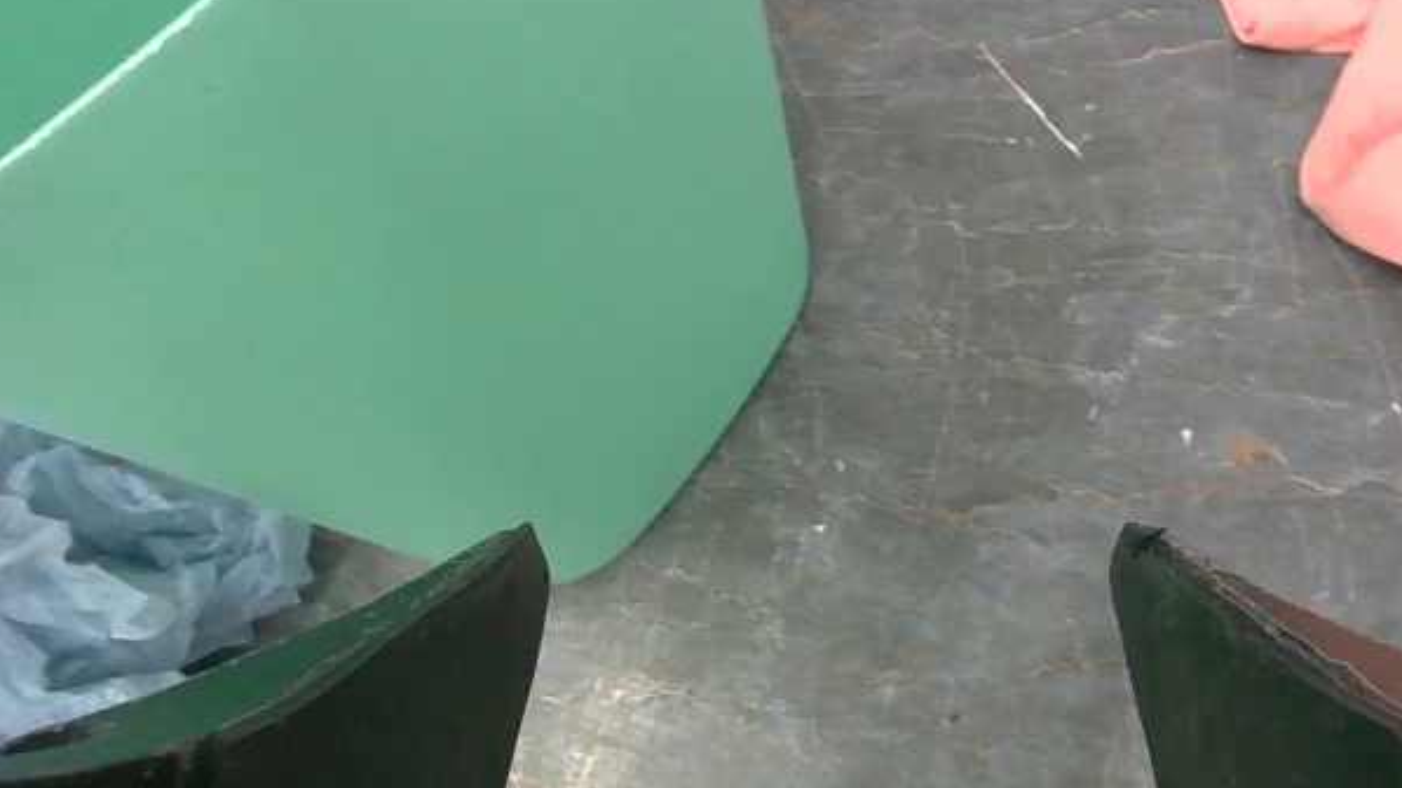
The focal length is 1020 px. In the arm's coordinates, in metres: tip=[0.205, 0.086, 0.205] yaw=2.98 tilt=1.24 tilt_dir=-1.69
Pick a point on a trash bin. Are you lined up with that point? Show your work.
Trash bin: pixel (315, 174)
Where the gripper would land, going straight down: (909, 695)
Error right in the picture ≈ -0.075 m
Error up in the picture ≈ 0.054 m
Picture right, in the arm's axes = (cos(yaw), sin(yaw)) = (cos(2.98), sin(2.98)) = (-0.987, 0.161)
Picture up, in the arm's axes = (-sin(yaw), cos(yaw)) = (-0.161, -0.987)
Move = error right · picture right + error up · picture up = -0.075 · (-0.987, 0.161) + 0.054 · (-0.161, -0.987) = (0.065, -0.065) m
New position = tip + move = (0.205, 0.086) + (0.065, -0.065) = (0.270, 0.021) m
Length of the move = √(0.065² + (-0.065)²) = 0.092 m
Lined up (within 0.02 m)? 0.092 ≥ 0.02, so no
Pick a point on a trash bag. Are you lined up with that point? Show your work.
Trash bag: pixel (15, 587)
Where the gripper would land, going straight down: (909, 695)
Error right in the picture ≈ -0.241 m
Error up in the picture ≈ 0.020 m
Picture right, in the arm's axes = (cos(yaw), sin(yaw)) = (cos(2.98), sin(2.98)) = (-0.987, 0.161)
Picture up, in the arm's axes = (-sin(yaw), cos(yaw)) = (-0.161, -0.987)
Move = error right · picture right + error up · picture up = -0.241 · (-0.987, 0.161) + 0.020 · (-0.161, -0.987) = (0.235, -0.059) m
New position = tip + move = (0.205, 0.086) + (0.235, -0.059) = (0.440, 0.027) m
Length of the move = √(0.235² + (-0.059)²) = 0.242 m
Lined up (within 0.02 m)? 0.242 ≥ 0.02, so no
